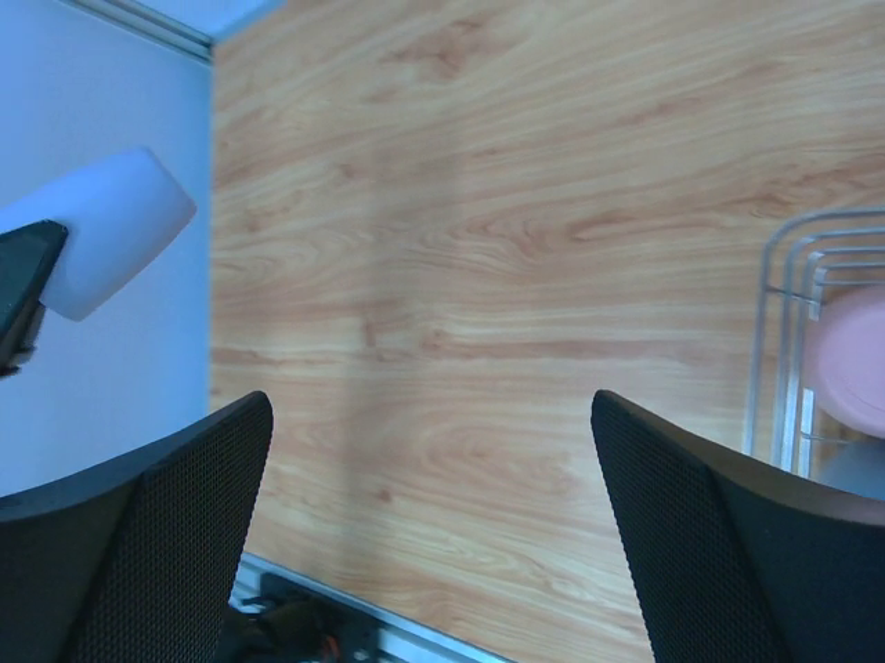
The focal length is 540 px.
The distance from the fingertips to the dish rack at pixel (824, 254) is 305 mm.
